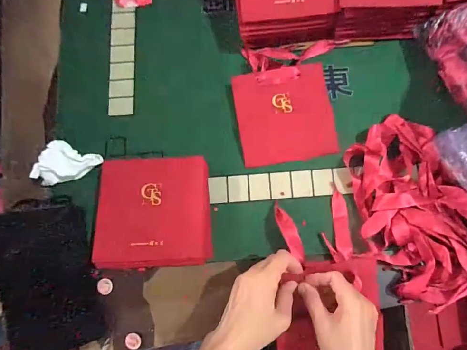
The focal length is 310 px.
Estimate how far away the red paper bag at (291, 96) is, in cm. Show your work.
Edges: (281, 48), (281, 163)
Physical size ≈ 17.6 cm
Size in the image = 163 − 48 = 115 px
Depth = focal length × physical size ÷ size in the image = 310 × 17.6 ÷ 115 = 47.4 cm
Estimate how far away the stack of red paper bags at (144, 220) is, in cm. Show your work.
Edges: (95, 216), (211, 216)
Physical size ≈ 16.0 cm
Size in the image = 211 − 95 = 116 px
Depth = focal length × physical size ÷ size in the image = 310 × 16.0 ÷ 116 = 42.8 cm
